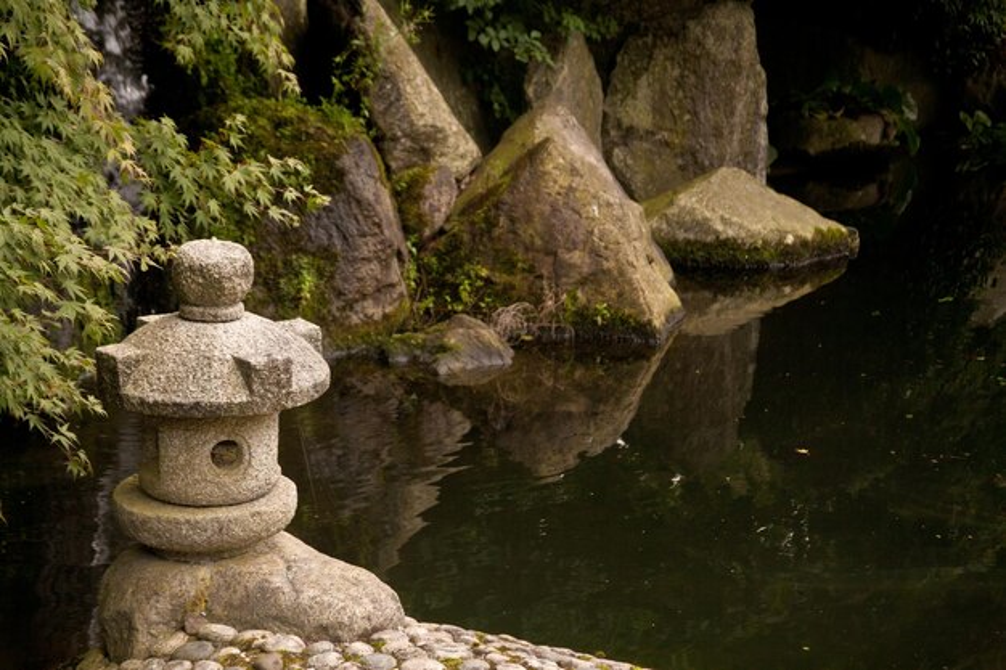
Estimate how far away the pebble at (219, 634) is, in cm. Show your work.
Edges: (197, 628), (235, 638)
Actual size ~ 15.8 cm
Size in the image = sqrt((235 - 197)**2 + (638 - 628)**2) = 39 px
Focal length ~ 1260 px
Depth = focal length * actual size / size in the image = 1260 * 15.8 / 39 = 510.5 cm
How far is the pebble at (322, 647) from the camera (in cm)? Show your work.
Edges: (305, 649), (334, 645)
Actual size ~ 11.7 cm
Size in the image = sqrt((334 - 305)**2 + (649 - 645)**2) = 29 px
Depth = focal length * actual size / size in the image = 1260 * 11.7 / 29 = 508.3 cm
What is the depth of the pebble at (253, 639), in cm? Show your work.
Edges: (234, 638), (273, 635)
Actual size ~ 15.7 cm
Size in the image = sqrt((273 - 234)**2 + (638 - 635)**2) = 39 px
Depth = focal length * actual size / size in the image = 1260 * 15.7 / 39 = 507.2 cm
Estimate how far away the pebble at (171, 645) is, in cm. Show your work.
Edges: (153, 655), (188, 634)
Actual size ~ 16.4 cm
Size in the image = sqrt((188 - 153)**2 + (655 - 634)**2) = 41 px
Depth = focal length * actual size / size in the image = 1260 * 16.4 / 41 = 504.0 cm
